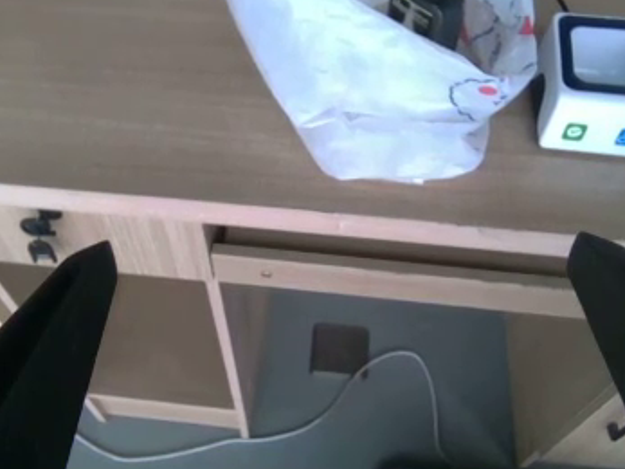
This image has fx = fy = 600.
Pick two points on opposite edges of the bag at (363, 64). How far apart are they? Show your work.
Physical span ≈ 23.0 cm
Edges: (256, 64), (535, 64)
Span in pixels = 535 − 256 = 279 px
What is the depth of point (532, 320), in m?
1.088
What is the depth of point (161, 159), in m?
0.522
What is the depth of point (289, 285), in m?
0.624
